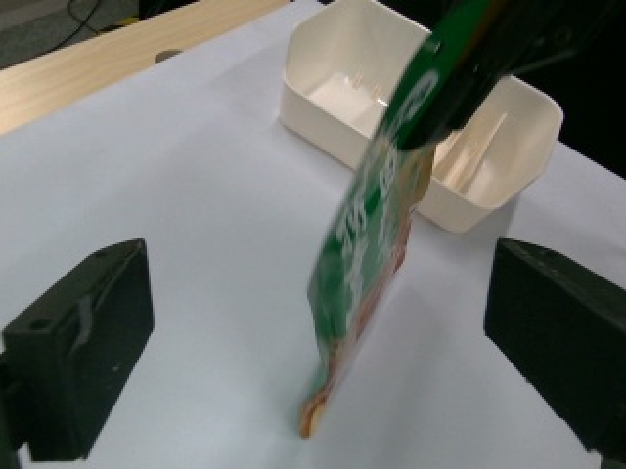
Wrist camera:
Prompt: Locate the white table sheet with one point. Format: JSON
Response: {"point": [186, 196]}

Prompt: Can you tell how far the spot at x=466, y=282 is from the camera? Answer in centimeters. Format: JSON
Response: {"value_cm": 37}

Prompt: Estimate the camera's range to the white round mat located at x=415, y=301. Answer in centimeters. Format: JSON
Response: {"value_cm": null}

